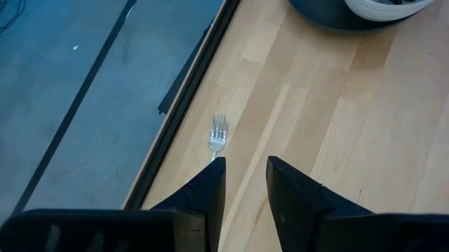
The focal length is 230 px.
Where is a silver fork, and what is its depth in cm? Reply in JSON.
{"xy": [218, 133], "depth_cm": 40.0}
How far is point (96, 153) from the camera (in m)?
1.392
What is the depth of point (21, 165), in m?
1.512
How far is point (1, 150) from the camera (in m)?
1.588
